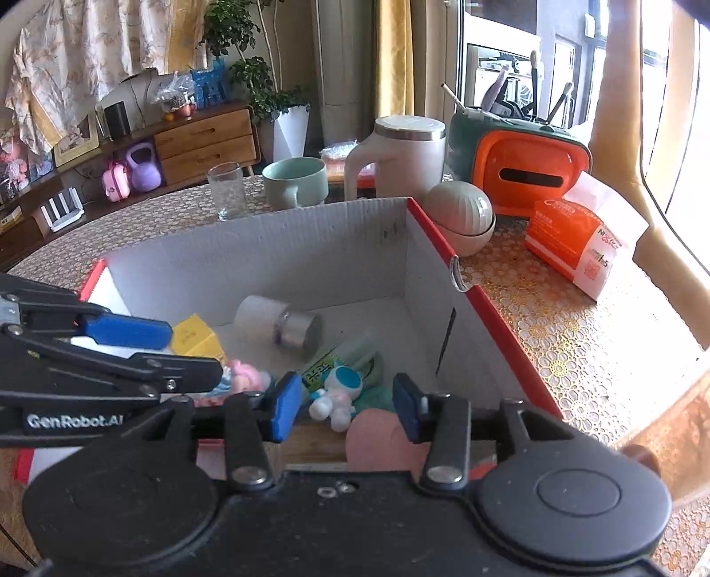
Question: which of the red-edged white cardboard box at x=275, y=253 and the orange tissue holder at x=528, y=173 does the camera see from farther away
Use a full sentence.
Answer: Out of the red-edged white cardboard box at x=275, y=253 and the orange tissue holder at x=528, y=173, the one further from the camera is the orange tissue holder.

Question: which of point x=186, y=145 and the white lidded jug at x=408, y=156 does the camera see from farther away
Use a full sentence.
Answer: Out of point x=186, y=145 and the white lidded jug at x=408, y=156, the one further from the camera is point x=186, y=145.

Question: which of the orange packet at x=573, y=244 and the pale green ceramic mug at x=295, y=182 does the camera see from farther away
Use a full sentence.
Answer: Out of the orange packet at x=573, y=244 and the pale green ceramic mug at x=295, y=182, the one further from the camera is the pale green ceramic mug.

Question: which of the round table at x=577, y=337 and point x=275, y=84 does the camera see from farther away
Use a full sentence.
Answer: Out of the round table at x=577, y=337 and point x=275, y=84, the one further from the camera is point x=275, y=84.

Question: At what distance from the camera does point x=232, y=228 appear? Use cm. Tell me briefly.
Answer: From the lens, point x=232, y=228 is about 24.2 centimetres away.

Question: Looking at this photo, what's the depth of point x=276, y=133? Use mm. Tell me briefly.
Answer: From the lens, point x=276, y=133 is about 1499 millimetres away.

